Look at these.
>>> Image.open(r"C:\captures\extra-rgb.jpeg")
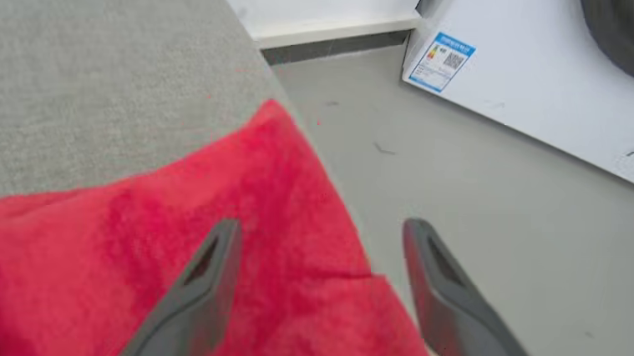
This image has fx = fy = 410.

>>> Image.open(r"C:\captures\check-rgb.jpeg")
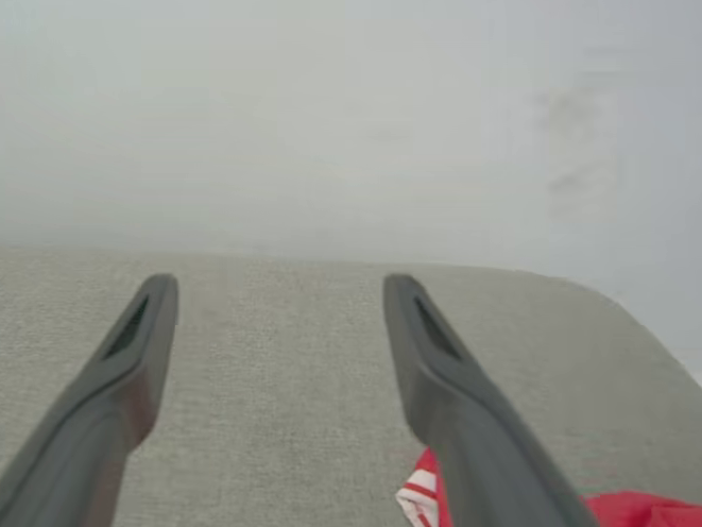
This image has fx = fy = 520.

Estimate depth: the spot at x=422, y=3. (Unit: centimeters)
Approximately 53.3 cm.
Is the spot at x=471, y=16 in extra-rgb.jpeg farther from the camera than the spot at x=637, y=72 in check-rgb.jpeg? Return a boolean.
True
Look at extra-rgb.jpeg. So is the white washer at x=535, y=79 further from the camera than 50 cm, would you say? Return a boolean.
True
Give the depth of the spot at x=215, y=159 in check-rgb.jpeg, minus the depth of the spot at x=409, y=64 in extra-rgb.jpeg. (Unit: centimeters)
-26.7 cm.
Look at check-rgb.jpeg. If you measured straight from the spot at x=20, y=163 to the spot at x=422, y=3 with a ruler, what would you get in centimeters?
Approximately 48.3 cm.
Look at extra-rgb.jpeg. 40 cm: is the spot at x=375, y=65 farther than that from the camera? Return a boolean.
True
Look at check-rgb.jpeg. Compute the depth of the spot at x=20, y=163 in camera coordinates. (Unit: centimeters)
Approximately 56.8 cm.
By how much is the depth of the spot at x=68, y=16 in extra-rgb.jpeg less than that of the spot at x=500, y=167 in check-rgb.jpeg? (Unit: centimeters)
43.0 cm.
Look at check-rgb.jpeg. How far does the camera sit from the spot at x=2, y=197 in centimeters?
Approximately 58.7 cm.
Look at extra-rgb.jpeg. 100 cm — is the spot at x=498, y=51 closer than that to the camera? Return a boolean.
True
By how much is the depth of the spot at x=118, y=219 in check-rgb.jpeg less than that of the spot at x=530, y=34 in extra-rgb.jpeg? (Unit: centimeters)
9.7 cm.
